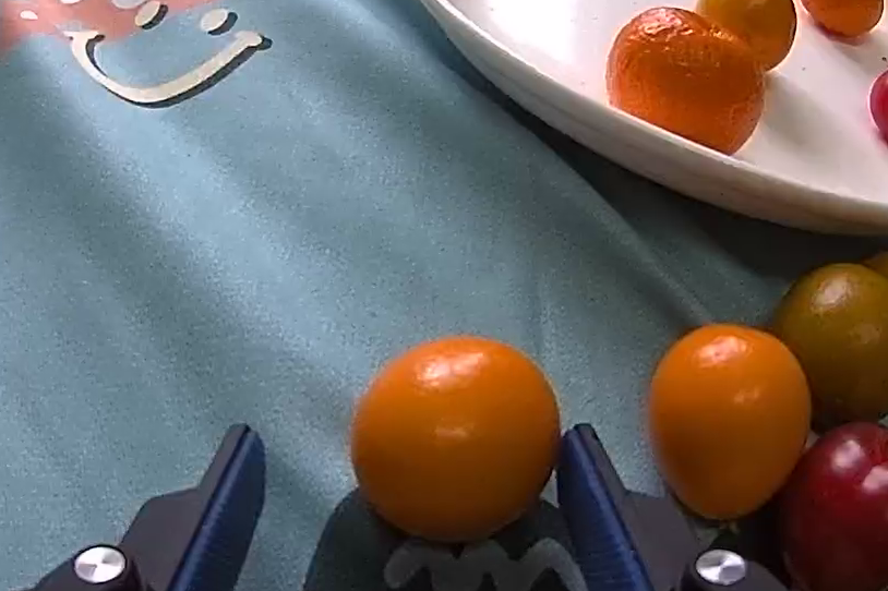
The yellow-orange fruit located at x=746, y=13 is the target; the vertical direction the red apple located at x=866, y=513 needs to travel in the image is up.
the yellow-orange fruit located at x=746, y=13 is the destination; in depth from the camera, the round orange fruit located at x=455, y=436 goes farther
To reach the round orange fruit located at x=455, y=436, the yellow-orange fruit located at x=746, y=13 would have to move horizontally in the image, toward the left.
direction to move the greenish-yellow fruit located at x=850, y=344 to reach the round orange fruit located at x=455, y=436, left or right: left
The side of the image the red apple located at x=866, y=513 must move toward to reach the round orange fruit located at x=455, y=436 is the left.
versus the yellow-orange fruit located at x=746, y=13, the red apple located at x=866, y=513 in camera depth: closer
